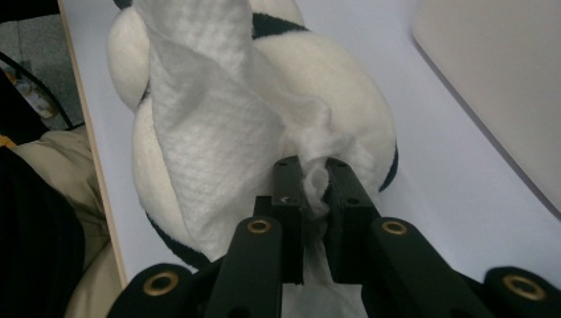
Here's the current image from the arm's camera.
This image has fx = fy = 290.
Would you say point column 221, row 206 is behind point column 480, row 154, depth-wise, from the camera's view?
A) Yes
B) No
B)
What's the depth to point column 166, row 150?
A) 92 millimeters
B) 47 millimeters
A)
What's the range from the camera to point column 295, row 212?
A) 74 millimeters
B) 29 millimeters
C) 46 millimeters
A)
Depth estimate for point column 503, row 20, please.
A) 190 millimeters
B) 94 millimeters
A)
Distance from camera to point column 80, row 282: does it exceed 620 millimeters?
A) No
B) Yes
A)
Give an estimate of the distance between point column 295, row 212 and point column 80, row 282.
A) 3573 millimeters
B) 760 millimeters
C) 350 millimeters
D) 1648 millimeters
C)
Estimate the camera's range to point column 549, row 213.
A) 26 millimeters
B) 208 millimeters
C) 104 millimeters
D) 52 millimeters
B)
